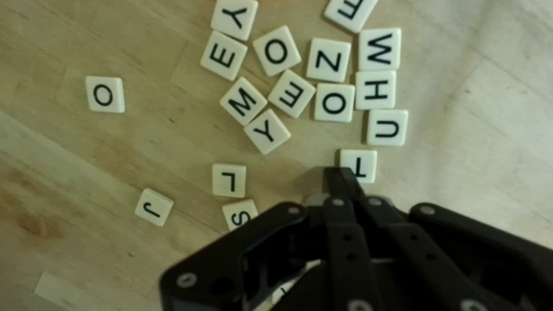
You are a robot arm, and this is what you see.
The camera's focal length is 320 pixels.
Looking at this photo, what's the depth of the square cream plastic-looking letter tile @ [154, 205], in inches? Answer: Around 7.4 in.
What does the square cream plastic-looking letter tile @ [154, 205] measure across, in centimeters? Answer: Around 1.9 cm.
